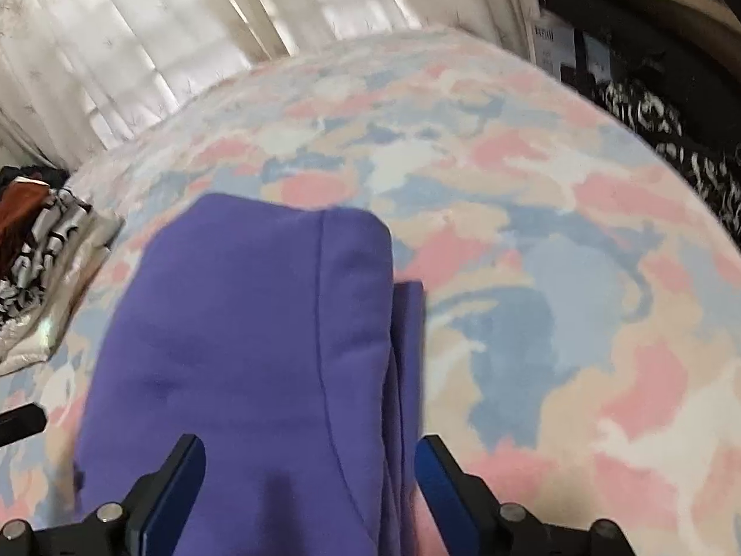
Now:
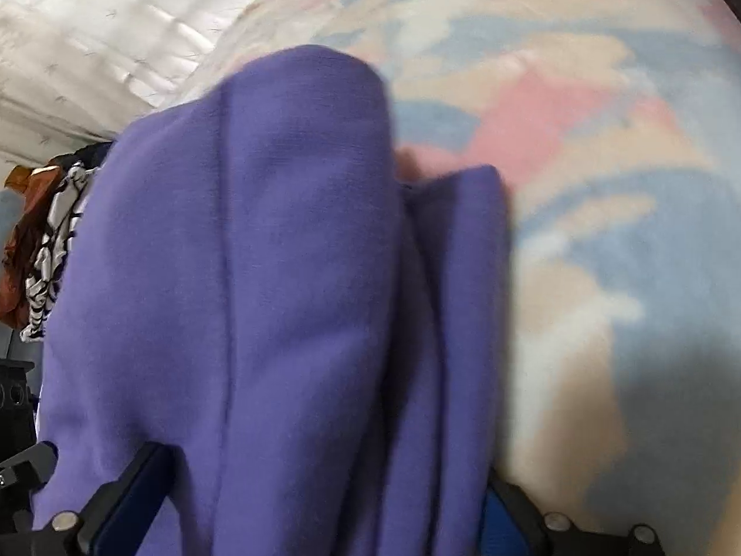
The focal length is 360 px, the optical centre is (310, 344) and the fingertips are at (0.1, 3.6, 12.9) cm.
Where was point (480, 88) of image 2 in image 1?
[418, 232]
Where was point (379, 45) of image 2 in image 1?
[355, 179]
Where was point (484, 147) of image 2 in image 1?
[415, 269]
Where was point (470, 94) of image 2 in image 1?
[412, 234]
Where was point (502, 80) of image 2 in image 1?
[432, 229]
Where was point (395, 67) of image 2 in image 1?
[365, 202]
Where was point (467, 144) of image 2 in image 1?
[406, 265]
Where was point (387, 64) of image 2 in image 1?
[359, 197]
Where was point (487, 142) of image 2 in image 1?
[417, 266]
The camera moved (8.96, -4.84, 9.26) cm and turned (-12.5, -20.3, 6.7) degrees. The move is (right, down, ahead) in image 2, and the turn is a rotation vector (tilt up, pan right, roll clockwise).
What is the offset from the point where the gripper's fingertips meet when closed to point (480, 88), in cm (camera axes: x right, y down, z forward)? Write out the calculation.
Match in image 1: (418, 232)
Lens distortion: too large to triangulate
Estimated depth ≈ 12.4 cm
Right of the camera ≈ 8.1 cm
Down from the camera ≈ -12.2 cm
Offset = (right, down, depth) − fingertips = (8.1, -12.2, 12.4) − (0.1, 3.6, 12.9) = (8.0, -15.8, -0.5) cm
Between the fingers? no
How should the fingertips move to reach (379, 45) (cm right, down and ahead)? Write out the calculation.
Match in image 1: (355, 179)
Lens distortion: too large to triangulate
Estimated depth ≈ 19.1 cm
Right of the camera ≈ 5.1 cm
Down from the camera ≈ -21.8 cm
Offset = (right, down, depth) − fingertips = (5.1, -21.8, 19.1) − (0.1, 3.6, 12.9) = (5.0, -25.4, 6.2) cm
Between the fingers? no
